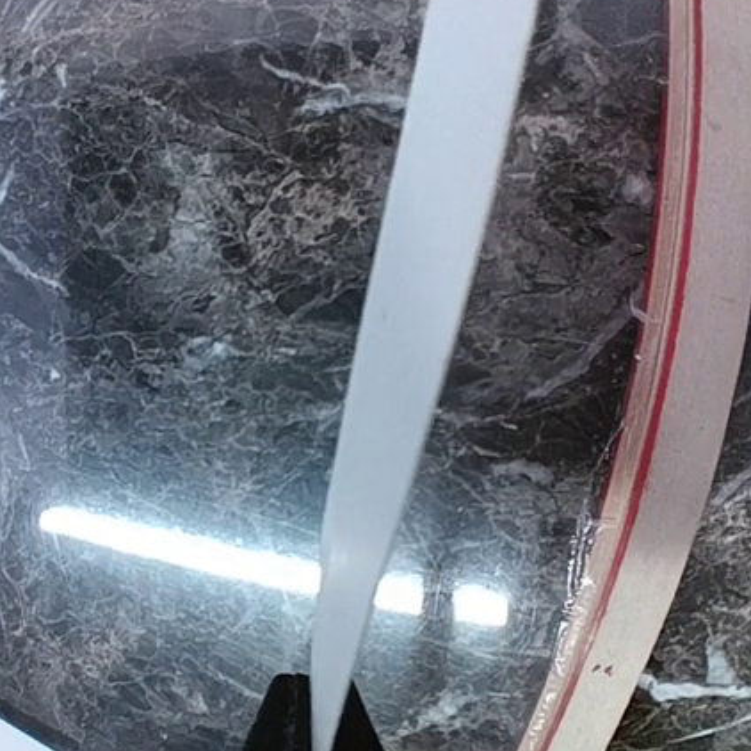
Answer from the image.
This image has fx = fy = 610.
EE-frame vertical error the pane ... up 7.7 centimetres
the pane horizontal offset from tool tip ... left 5.2 centimetres
approach-axis distance from the gripper tips to the pane ... 11.0 centimetres
